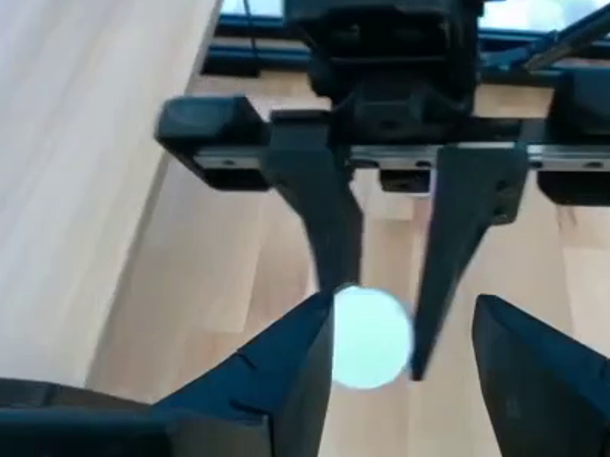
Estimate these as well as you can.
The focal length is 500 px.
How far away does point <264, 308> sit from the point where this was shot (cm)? 44.3 centimeters
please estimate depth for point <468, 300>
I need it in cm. 42.8 centimeters
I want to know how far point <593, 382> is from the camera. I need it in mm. 61 millimeters
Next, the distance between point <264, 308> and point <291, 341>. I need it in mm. 369 millimeters
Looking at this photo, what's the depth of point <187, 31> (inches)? 16.3 inches
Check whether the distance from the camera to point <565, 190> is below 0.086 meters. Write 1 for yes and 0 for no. 0
